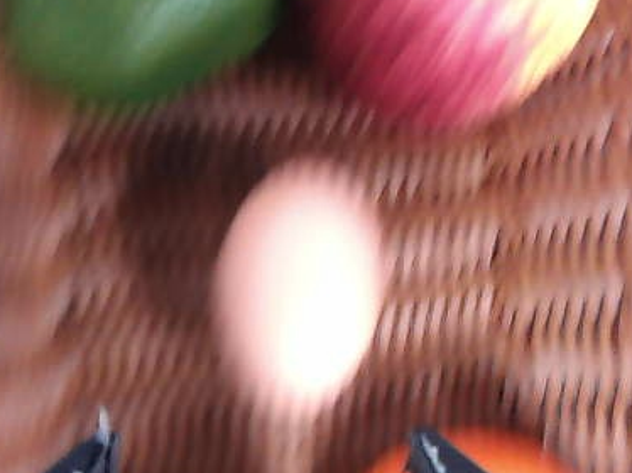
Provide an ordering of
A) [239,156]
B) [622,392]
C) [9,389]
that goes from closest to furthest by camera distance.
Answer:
[9,389]
[622,392]
[239,156]

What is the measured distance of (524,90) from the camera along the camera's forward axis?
20.2 centimetres

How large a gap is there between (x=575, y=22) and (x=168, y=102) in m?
0.112

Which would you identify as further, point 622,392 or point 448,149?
point 448,149

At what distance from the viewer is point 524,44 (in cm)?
18.5

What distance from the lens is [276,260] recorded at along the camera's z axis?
19.3cm

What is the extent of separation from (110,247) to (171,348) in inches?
1.34

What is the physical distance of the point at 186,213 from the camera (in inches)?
8.80

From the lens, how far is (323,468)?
222 millimetres

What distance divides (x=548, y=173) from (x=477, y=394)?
0.069 m

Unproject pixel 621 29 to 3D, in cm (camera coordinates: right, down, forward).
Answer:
(8.0, -5.4, 21.2)

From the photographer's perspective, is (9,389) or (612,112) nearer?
(9,389)

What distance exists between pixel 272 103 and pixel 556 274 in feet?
0.317

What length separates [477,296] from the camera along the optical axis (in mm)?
238

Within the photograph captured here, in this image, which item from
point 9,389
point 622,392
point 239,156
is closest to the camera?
point 9,389

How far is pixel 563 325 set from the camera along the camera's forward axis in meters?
0.222

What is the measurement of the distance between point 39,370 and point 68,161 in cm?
6.0

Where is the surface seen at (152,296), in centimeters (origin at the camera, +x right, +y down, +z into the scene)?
(-4.7, 1.7, 21.8)

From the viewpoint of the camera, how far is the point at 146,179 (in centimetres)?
22.2

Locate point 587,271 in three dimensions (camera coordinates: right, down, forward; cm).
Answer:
(7.5, 1.0, 21.7)

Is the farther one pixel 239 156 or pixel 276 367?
pixel 239 156

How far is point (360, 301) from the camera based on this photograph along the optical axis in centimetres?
19.6

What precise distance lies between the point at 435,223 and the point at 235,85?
0.074 metres
